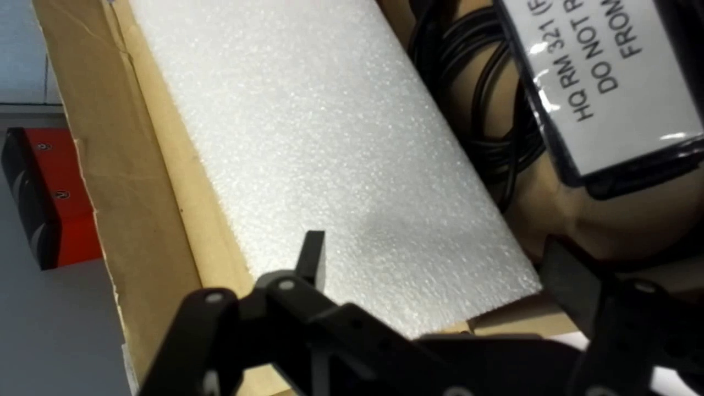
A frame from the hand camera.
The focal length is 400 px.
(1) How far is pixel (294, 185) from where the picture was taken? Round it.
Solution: Around 18 centimeters
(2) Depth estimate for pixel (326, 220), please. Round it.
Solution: Around 18 centimeters
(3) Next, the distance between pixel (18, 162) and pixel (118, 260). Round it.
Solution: Around 203 centimeters
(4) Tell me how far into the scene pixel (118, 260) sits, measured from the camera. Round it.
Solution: Around 20 centimeters
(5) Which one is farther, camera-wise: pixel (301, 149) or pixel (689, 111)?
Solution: Pixel (301, 149)
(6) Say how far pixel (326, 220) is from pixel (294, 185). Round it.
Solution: Around 2 centimeters
